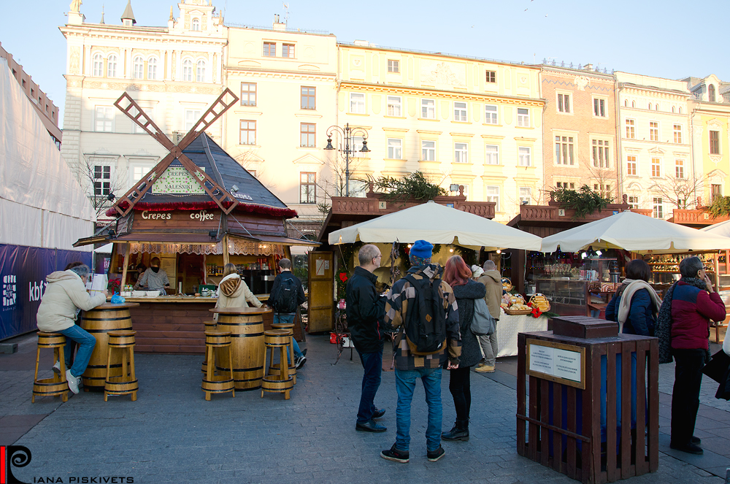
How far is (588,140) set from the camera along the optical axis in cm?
3581

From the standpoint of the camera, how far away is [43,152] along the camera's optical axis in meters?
13.2

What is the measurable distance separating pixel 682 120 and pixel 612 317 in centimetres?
4015

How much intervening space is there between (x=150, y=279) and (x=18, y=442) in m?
6.89

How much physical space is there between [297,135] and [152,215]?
21446 mm

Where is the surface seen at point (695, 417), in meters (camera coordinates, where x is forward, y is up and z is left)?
(4.58, -1.64, -3.08)

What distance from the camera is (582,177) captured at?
3531 centimetres

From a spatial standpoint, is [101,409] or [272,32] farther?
[272,32]

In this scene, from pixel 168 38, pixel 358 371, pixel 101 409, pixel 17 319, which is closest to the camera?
pixel 101 409

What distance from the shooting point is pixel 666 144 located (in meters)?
37.3

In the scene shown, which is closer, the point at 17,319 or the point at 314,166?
the point at 17,319

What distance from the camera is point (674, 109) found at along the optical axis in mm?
38000

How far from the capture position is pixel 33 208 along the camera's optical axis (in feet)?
41.7

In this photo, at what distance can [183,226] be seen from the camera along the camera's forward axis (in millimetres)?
10539

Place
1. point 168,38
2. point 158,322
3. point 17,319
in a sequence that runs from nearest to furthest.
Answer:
point 158,322 → point 17,319 → point 168,38

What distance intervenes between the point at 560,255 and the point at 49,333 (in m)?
12.2

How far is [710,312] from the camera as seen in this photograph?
14.7ft

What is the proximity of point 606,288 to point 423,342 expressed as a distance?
748 cm

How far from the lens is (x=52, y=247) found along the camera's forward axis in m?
14.0

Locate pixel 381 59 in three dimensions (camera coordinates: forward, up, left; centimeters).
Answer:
(3269, 1215, -109)

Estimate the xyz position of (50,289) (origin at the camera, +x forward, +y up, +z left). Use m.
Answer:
(6.23, -0.60, 3.99)

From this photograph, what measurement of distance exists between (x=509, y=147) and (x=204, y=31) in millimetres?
21493
